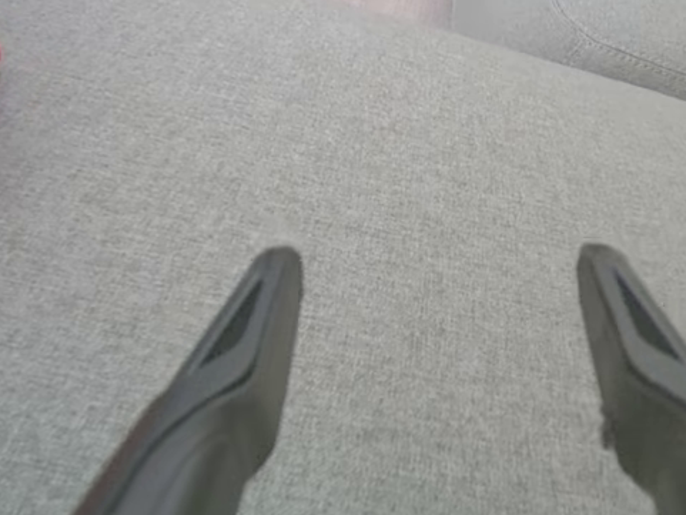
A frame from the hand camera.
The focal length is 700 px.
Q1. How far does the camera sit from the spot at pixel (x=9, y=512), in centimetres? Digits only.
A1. 14.7

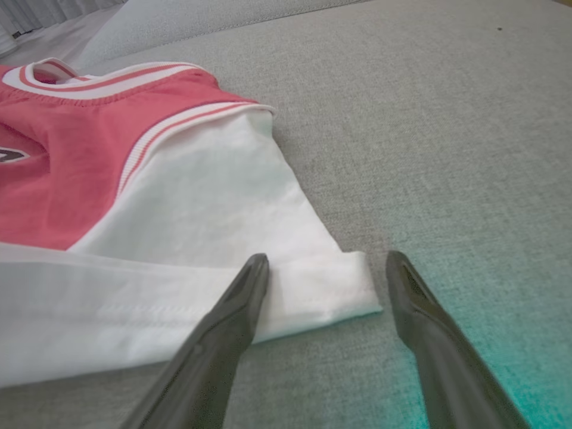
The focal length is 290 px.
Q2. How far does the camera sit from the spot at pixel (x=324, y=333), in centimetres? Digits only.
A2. 9.2

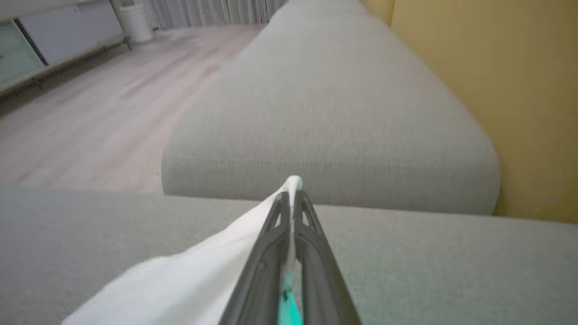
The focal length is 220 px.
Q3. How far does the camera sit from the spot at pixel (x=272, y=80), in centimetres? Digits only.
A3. 45.7

